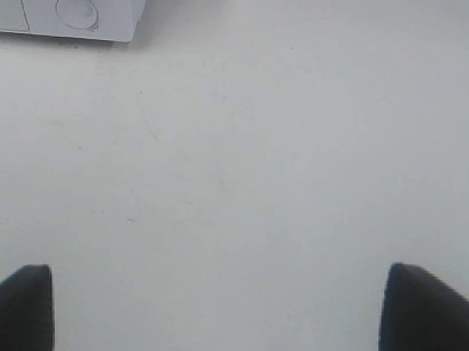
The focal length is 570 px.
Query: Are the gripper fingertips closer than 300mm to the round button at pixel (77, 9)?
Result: no
